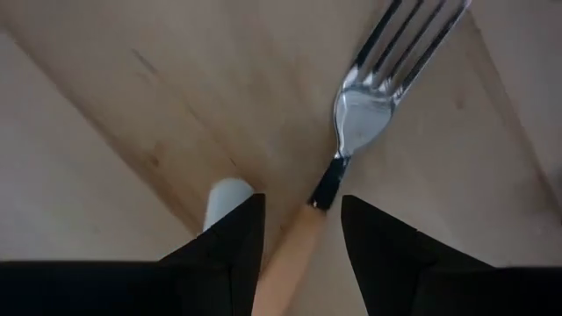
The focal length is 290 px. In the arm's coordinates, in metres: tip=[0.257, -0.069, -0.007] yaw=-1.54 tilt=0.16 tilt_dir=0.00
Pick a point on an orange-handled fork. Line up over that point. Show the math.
Orange-handled fork: pixel (300, 246)
Spot straight below the gripper: (307, 204)
Offset right in the image ≈ -0.003 m
Offset up in the image ≈ -0.019 m
Image right, in the arm's axes = (cos(yaw), sin(yaw)) = (cos(-1.54), sin(-1.54)) = (0.031, -1.000)
Image up, in the arm's axes = (-sin(yaw), cos(yaw)) = (1.000, 0.031)
Move = offset right · image right + offset up · image up = -0.003 · (0.031, -1.000) + (-0.019) · (1.000, 0.031) = (-0.019, 0.002) m
Goal = tip + move = (0.257, -0.069) + (-0.019, 0.002) = (0.238, -0.067) m
Length of the move = √((-0.019)² + 0.002²) = 0.019 m
Already lined up (within 0.02 m)? 0.019 < 0.02, so yes
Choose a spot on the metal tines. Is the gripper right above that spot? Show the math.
Metal tines: pixel (384, 60)
Spot straight below the gripper: (307, 204)
Offset right in the image ≈ 0.028 m
Offset up in the image ≈ 0.056 m
Image right, in the arm's axes = (cos(yaw), sin(yaw)) = (cos(-1.54), sin(-1.54)) = (0.031, -1.000)
Image up, in the arm's axes = (-sin(yaw), cos(yaw)) = (1.000, 0.031)
Move = offset right · image right + offset up · image up = 0.028 · (0.031, -1.000) + 0.056 · (1.000, 0.031) = (0.057, -0.026) m
Goal = tip + move = (0.257, -0.069) + (0.057, -0.026) = (0.314, -0.095) m
Length of the move = √(0.057² + (-0.026)²) = 0.063 m
Lined up (within 0.02 m)? 0.063 ≥ 0.02, so no
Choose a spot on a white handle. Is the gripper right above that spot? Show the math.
White handle: pixel (226, 197)
Spot straight below the gripper: (307, 204)
Offset right in the image ≈ -0.032 m
Offset up in the image ≈ 0.005 m
Image right, in the arm's axes = (cos(yaw), sin(yaw)) = (cos(-1.54), sin(-1.54)) = (0.031, -1.000)
Image up, in the arm's axes = (-sin(yaw), cos(yaw)) = (1.000, 0.031)
Move = offset right · image right + offset up · image up = -0.032 · (0.031, -1.000) + 0.005 · (1.000, 0.031) = (0.004, 0.032) m
Goal = tip + move = (0.257, -0.069) + (0.004, 0.032) = (0.261, -0.037) m
Length of the move = √(0.004² + 0.032²) = 0.032 m
Lined up (within 0.02 m)? 0.032 ≥ 0.02, so no
